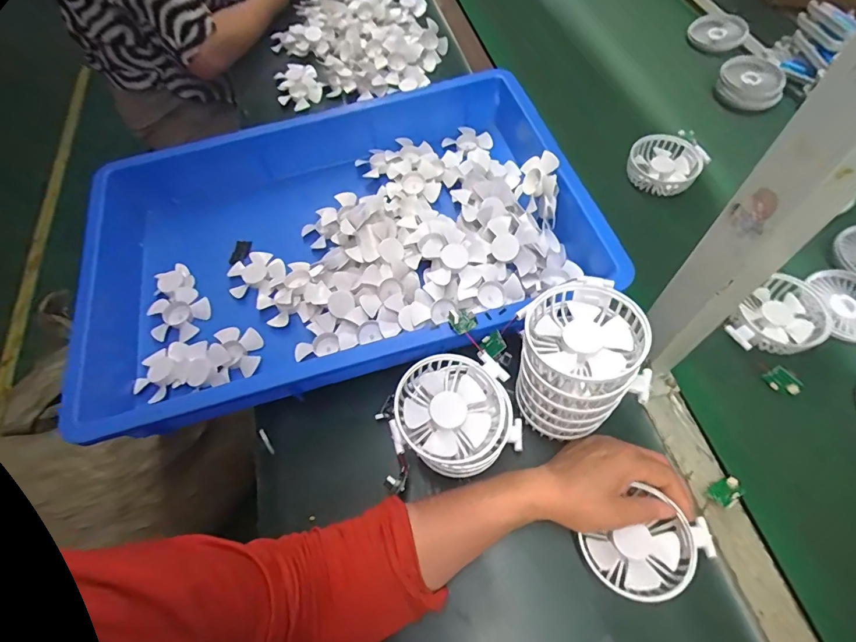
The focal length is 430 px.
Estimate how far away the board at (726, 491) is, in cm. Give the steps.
Opposite edges: (705, 492), (742, 492)
Real size ~ 3.4 cm
Apparent size = 742 - 705 = 37 px
Distance = focal length * real size / apparent size = 430 * 3.4 / 37 = 39.5 cm
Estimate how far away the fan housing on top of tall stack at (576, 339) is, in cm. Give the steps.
Opposite edges: (522, 333), (651, 333)
Real size ~ 10.1 cm
Apparent size = 651 - 522 = 129 px
Distance = focal length * real size / apparent size = 430 * 10.1 / 129 = 33.7 cm
